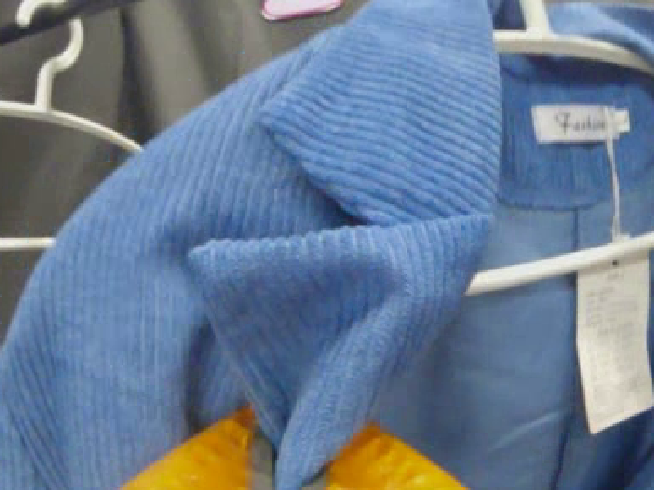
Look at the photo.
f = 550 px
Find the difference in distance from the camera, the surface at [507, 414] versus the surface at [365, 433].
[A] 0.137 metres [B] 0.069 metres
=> B
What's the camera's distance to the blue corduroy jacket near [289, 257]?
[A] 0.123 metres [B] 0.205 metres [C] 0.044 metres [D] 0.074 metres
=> A
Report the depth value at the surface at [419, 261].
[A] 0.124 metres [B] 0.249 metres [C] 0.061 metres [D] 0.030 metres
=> A
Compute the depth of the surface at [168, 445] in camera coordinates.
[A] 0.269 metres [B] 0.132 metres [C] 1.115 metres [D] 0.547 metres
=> B
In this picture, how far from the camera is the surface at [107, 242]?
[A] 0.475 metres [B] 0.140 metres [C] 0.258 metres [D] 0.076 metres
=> B
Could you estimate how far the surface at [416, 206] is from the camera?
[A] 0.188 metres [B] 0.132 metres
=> B
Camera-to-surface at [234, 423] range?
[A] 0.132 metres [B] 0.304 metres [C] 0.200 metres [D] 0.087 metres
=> A
